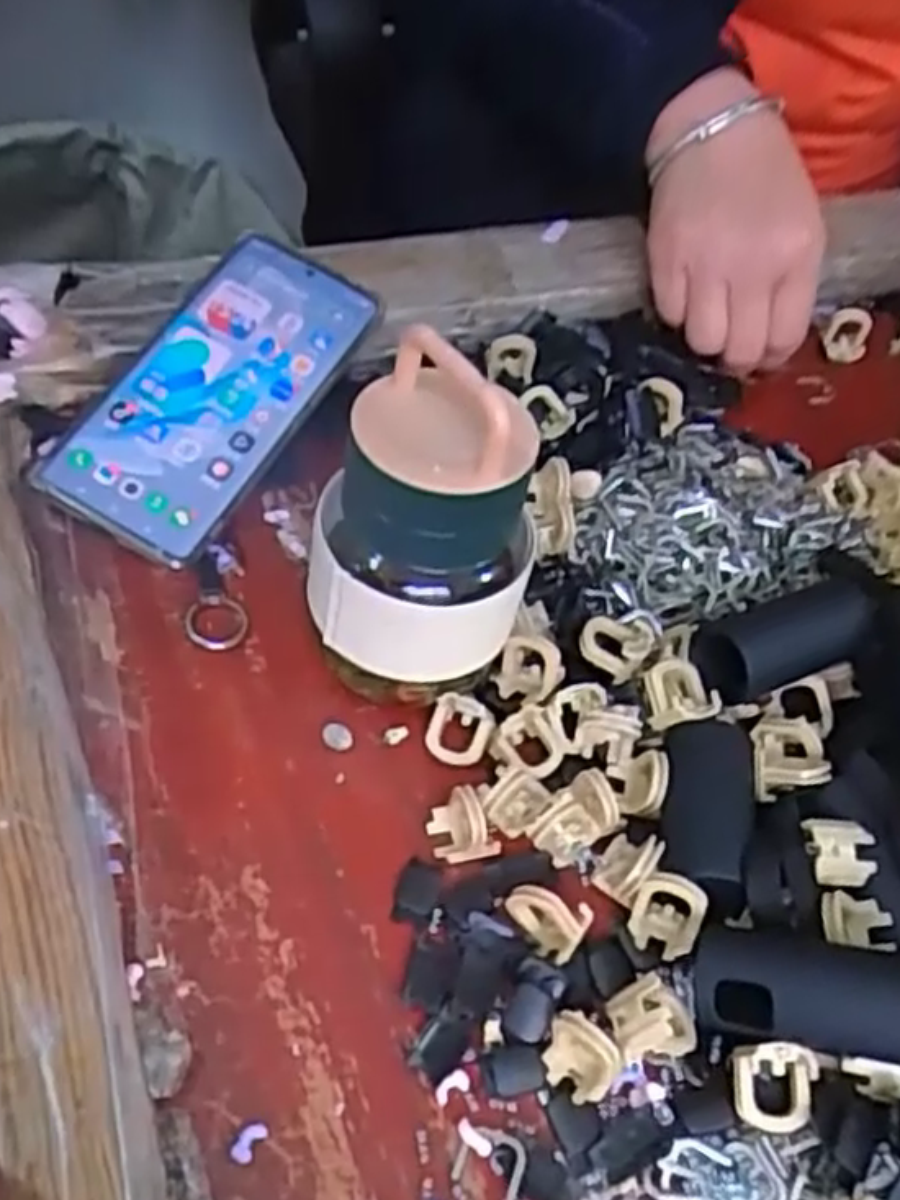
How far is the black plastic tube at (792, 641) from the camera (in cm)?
38.9
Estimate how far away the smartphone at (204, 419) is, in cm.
45.9
